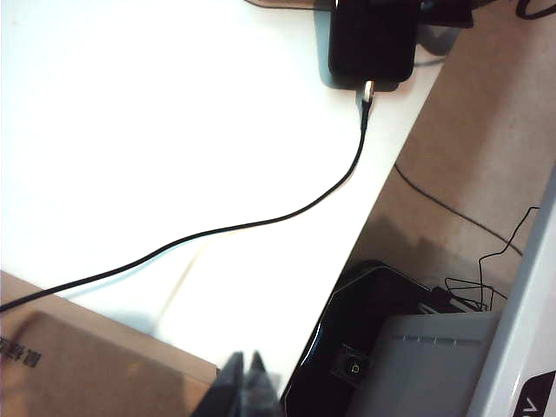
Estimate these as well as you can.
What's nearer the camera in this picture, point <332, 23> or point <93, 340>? I'd say point <93, 340>.
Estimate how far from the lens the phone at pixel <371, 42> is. Roughly 35.5 centimetres.
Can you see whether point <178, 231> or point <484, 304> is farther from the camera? Point <484, 304> is the farther one.
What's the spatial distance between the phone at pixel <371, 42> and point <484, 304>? Roughly 100.8 centimetres in a straight line.
